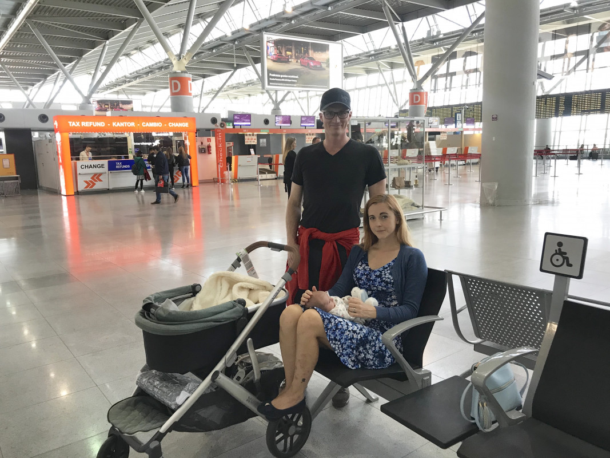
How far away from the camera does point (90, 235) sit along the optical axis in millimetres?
8773

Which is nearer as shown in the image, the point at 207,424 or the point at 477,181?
the point at 207,424

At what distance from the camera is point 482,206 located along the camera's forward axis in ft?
36.7

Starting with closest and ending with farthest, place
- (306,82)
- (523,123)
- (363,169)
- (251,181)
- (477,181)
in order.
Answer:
(363,169)
(523,123)
(306,82)
(477,181)
(251,181)

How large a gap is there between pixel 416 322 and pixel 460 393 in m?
0.34

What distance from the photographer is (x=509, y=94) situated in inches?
420

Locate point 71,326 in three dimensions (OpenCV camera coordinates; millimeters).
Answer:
(-2003, 830, 4207)

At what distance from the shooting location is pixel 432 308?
236cm

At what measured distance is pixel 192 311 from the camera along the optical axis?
218cm

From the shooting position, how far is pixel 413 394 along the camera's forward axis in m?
2.04

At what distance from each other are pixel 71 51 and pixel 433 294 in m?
29.2

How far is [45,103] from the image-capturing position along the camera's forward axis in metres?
32.9

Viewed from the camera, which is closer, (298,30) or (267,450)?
(267,450)

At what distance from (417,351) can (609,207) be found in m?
10.1

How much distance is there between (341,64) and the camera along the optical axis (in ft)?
54.3

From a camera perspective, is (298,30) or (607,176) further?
(298,30)

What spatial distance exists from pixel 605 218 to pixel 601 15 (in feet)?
75.1

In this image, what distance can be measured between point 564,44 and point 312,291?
31894 mm

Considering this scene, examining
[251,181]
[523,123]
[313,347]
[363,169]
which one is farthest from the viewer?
[251,181]

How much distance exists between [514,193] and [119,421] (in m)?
10.6

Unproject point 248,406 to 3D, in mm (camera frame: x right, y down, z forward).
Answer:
(-254, 806, 2229)

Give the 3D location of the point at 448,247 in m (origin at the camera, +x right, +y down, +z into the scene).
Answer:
(2.00, 0.26, 6.86)

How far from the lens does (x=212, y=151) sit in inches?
867
